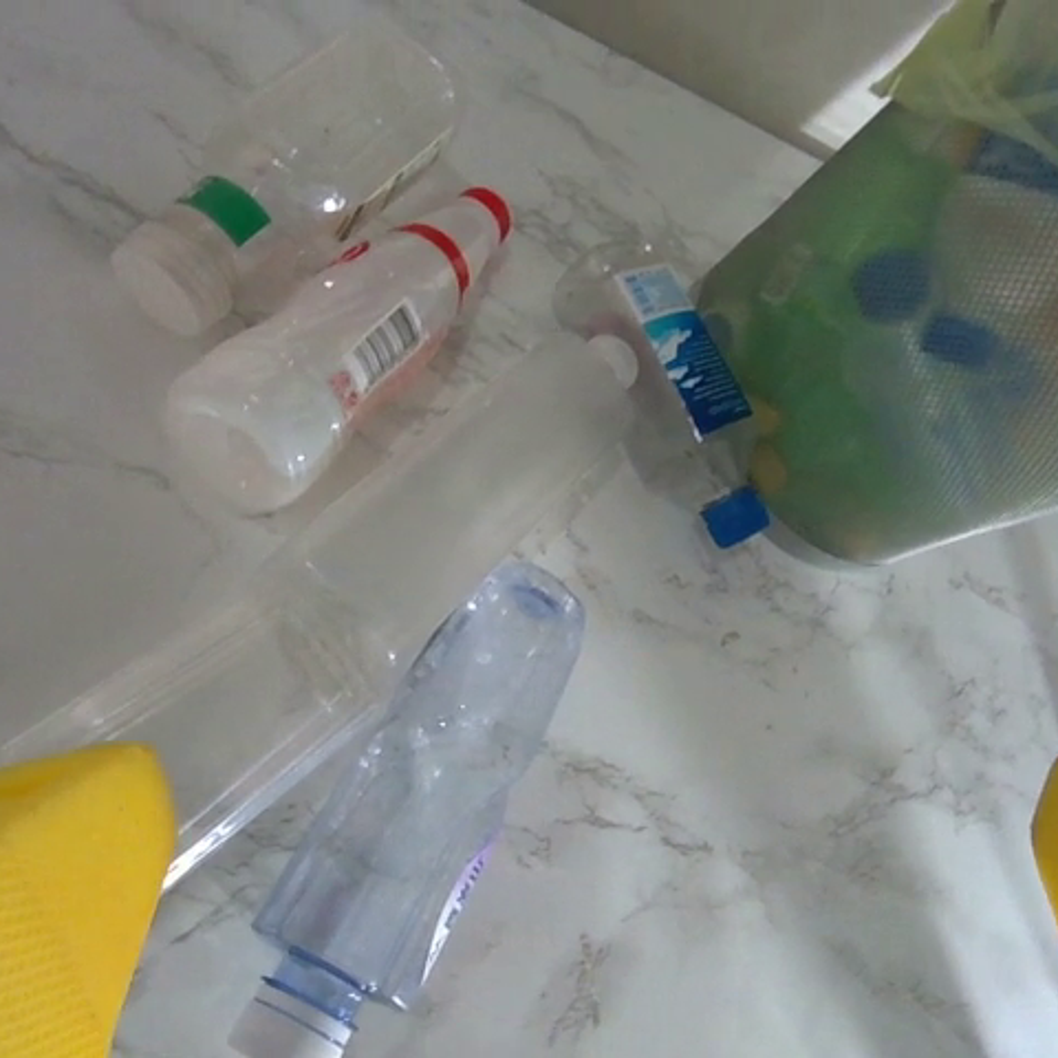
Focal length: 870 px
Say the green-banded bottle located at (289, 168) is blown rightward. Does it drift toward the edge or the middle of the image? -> the middle
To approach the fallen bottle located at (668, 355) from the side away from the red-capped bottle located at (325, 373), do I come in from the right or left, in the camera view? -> right
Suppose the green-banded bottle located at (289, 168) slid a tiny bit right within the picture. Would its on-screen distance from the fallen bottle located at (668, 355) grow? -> no
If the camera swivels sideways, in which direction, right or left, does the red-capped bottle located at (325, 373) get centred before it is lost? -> left
